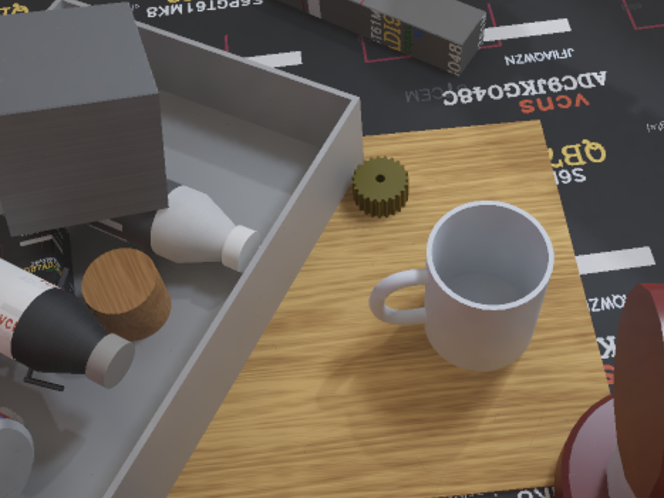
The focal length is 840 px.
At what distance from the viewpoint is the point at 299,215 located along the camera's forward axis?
0.562 meters

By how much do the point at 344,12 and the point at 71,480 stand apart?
0.423 metres

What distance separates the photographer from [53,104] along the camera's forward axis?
1.585ft

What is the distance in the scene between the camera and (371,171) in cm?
61.8

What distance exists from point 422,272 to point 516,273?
91 millimetres

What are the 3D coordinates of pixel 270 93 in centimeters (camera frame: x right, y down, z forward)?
(-4.6, -11.6, 62.7)

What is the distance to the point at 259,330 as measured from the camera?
0.574 metres

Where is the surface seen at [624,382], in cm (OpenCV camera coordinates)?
(13.5, 6.1, 38.4)

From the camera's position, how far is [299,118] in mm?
637

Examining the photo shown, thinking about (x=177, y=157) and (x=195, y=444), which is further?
(x=177, y=157)

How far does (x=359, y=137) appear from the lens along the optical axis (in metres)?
0.617

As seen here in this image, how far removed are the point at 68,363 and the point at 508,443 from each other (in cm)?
27.2

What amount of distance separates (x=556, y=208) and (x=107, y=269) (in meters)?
0.322

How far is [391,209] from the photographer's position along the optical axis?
61.8 centimetres

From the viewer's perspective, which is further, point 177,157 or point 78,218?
point 177,157

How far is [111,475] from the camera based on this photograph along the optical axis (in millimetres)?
537
